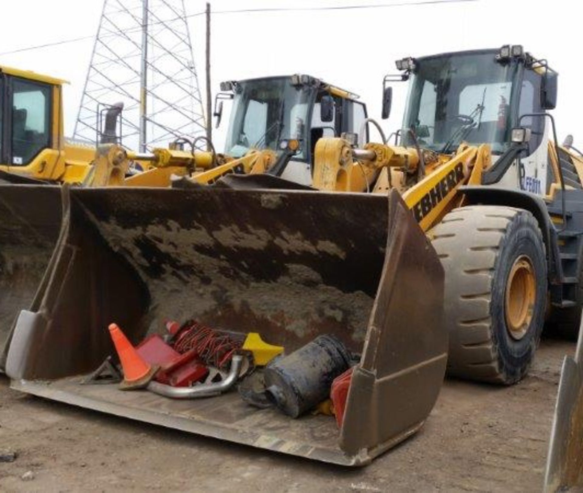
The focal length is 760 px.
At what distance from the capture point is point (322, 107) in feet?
26.7

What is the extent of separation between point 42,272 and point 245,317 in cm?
169

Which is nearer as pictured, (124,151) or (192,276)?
(192,276)

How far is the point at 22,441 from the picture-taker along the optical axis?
3.71 meters

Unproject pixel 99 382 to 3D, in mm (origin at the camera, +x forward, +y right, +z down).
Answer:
(4469, -1132, 806)

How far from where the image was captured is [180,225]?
179 inches

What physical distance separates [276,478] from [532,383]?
2503mm

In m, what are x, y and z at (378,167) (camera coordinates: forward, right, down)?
(5.70, 0.65, -0.60)

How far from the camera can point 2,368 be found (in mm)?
4594

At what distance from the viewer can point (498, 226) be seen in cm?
480

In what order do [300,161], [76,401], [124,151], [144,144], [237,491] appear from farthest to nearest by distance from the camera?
[144,144], [300,161], [124,151], [76,401], [237,491]

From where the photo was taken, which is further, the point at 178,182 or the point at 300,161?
the point at 300,161

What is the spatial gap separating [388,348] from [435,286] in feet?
1.61

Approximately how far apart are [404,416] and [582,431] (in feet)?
3.75

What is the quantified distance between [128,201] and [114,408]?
1244mm

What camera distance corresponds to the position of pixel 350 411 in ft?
10.7

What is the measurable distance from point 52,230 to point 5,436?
174 centimetres

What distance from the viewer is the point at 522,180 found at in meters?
6.17

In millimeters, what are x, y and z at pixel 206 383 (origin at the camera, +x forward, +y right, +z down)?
(4266, -480, 774)

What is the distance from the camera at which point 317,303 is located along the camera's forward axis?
4.58 metres

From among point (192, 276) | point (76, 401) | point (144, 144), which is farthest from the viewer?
point (144, 144)

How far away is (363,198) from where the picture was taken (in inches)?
144

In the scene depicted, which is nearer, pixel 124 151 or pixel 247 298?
pixel 247 298
